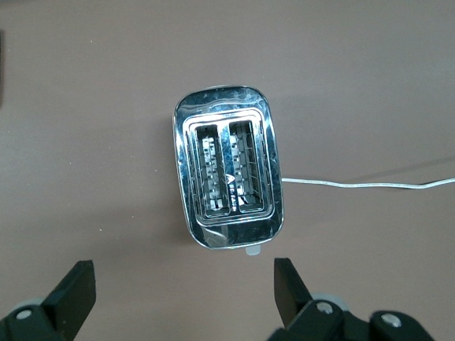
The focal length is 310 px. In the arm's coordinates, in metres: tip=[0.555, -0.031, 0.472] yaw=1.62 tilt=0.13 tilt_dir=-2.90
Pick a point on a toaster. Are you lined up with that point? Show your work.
Toaster: at (231, 165)
Going straight down, the gripper lands at: (200, 194)
Gap right in the image ≈ 0.048 m
Gap up in the image ≈ 0.044 m
Image right, in the arm's axes = (cos(yaw), sin(yaw)) = (cos(1.62), sin(1.62)) = (-0.049, 0.999)
Image up, in the arm's axes = (-sin(yaw), cos(yaw)) = (-0.999, -0.049)
Move = gap right * image right + gap up * image up = 0.048 * (-0.049, 0.999) + 0.044 * (-0.999, -0.049) = (-0.046, 0.046) m
Goal = tip + move = (0.555, -0.031) + (-0.046, 0.046) = (0.509, 0.015) m
Length of the move = sqrt((-0.046)^2 + 0.046^2) = 0.065 m
Lined up (within 0.02 m)? 0.065 >= 0.02, so no
